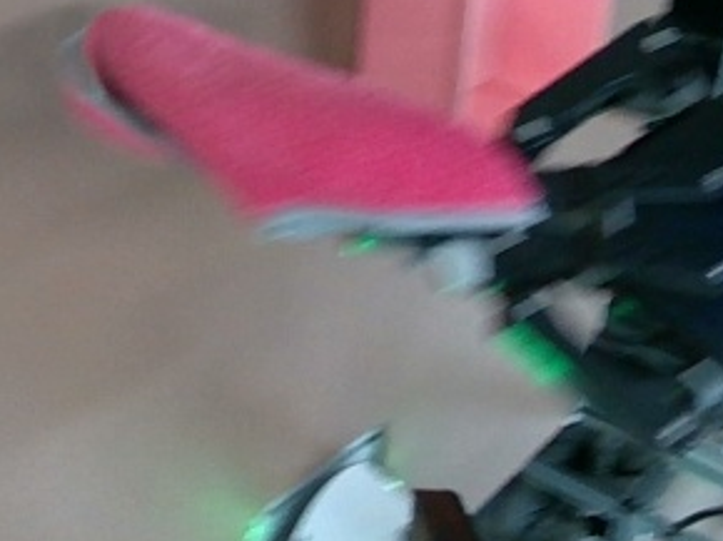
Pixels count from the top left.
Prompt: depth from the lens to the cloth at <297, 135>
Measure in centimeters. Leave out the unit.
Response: 32.6

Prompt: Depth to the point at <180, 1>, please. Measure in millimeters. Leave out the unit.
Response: 589

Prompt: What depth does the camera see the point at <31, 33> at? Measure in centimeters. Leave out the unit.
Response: 50.5

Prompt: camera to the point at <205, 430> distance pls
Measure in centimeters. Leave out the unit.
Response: 77.9

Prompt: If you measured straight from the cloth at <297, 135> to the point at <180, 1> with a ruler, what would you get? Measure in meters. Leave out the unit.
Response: 0.305

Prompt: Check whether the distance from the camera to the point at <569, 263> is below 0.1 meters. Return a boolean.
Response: False

